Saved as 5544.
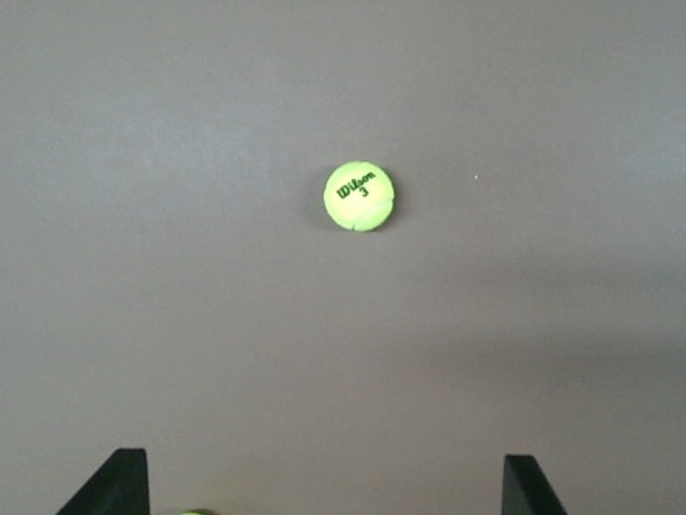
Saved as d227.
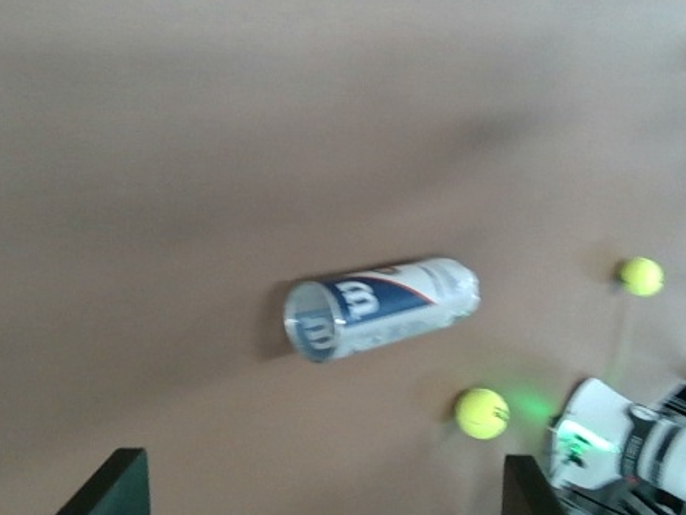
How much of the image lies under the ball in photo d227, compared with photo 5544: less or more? Less.
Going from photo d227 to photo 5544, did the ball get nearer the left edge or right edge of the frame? Left edge.
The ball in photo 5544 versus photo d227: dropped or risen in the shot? Risen.
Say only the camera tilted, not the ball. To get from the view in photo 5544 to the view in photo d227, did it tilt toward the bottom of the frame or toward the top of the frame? Toward the top of the frame.
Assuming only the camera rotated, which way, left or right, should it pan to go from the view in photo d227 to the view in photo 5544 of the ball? Right.
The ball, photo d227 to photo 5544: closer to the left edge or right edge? Left edge.
